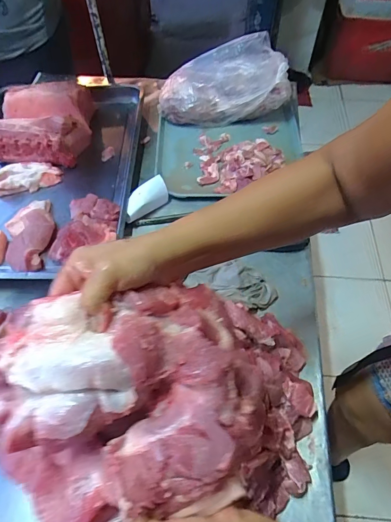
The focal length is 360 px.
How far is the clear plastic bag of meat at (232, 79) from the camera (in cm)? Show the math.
Edges: (162, 116), (287, 60)
True span ≈ 33.6 cm
Apparent span = sqrt((287 - 162)^2 + (116 - 60)^2) = 137 px
Depth = focal length * true span / apparent span = 360 * 33.6 / 137 = 88.3 cm
